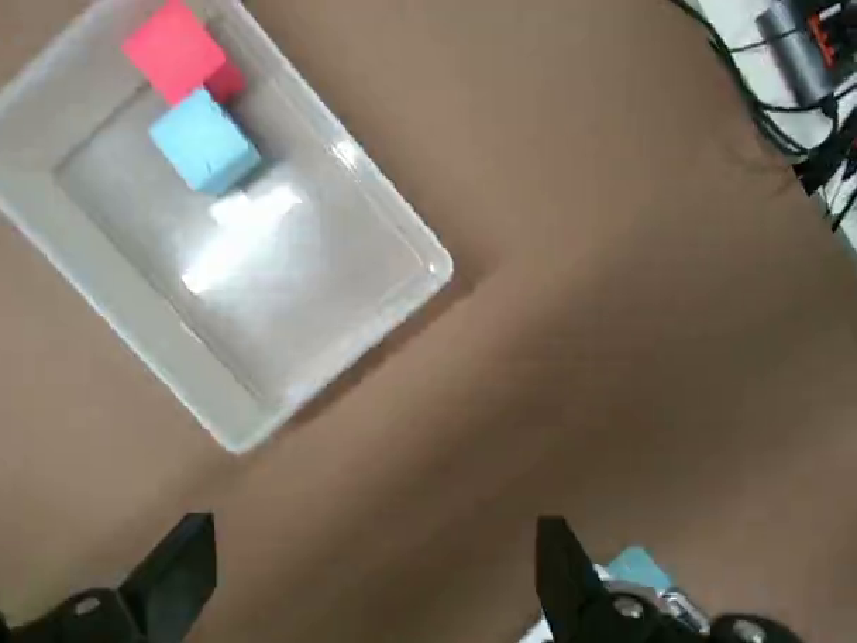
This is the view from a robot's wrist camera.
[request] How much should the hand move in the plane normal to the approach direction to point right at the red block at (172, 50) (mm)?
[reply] left by 186 mm, then up by 250 mm
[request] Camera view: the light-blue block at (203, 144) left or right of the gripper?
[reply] left
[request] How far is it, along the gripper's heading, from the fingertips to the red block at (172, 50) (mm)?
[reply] ~309 mm
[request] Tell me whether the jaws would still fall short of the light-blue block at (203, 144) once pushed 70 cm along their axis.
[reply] no
